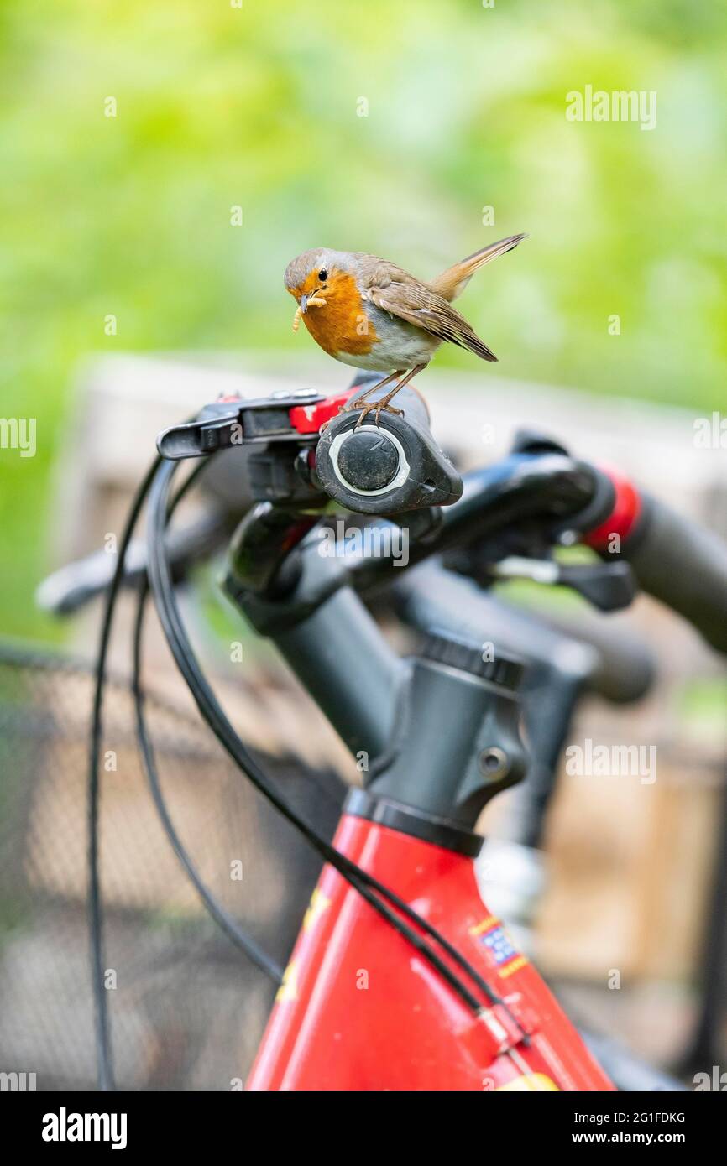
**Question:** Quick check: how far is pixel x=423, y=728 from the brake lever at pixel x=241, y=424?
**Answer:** 19.7 centimetres

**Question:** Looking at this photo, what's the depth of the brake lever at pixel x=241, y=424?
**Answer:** 75.2 centimetres

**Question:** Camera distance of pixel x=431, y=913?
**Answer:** 87.5 centimetres

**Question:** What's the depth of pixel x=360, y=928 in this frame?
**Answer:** 86.6 centimetres

